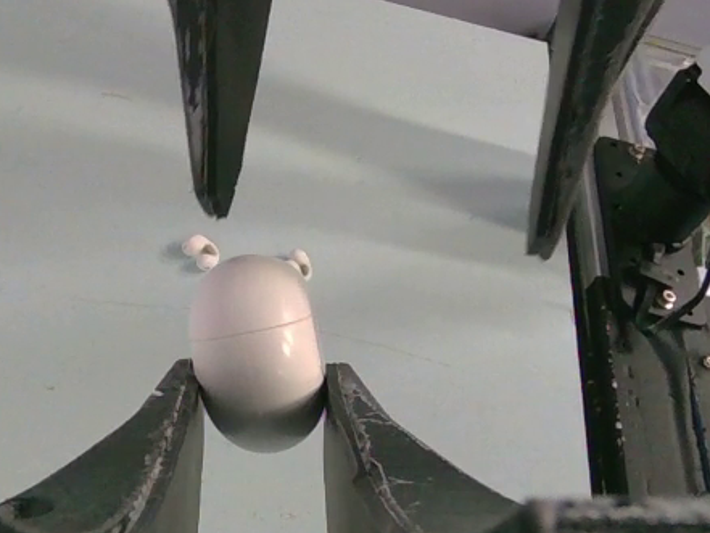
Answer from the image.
Operator: Find the real distance, not the image one, between the spot at (590, 216) and the spot at (10, 429). Report lengths in metres. Just the number.
Robot: 0.48
Operator: Estimate the true distance between the spot at (231, 293) and the spot at (582, 195). Report lengths in metres. Just the number.
Robot: 0.55
Operator: Is it the case that the spot at (55, 379) is closer to the camera than the spot at (337, 115)?
Robot: yes
Operator: Could you estimate how far the spot at (231, 293) is from the camera? Report lengths in metres. Just the number.
Robot: 0.13
Operator: So how far is the spot at (337, 115) from the spot at (147, 47)? Report lengths in metres. Just the number.
Robot: 0.18
Operator: does the camera sit more than 1 metre from the spot at (147, 47)
Robot: no
Operator: From this vantage point, how far off is the spot at (10, 429)? Report lengths in metres. Just the number.
Robot: 0.38
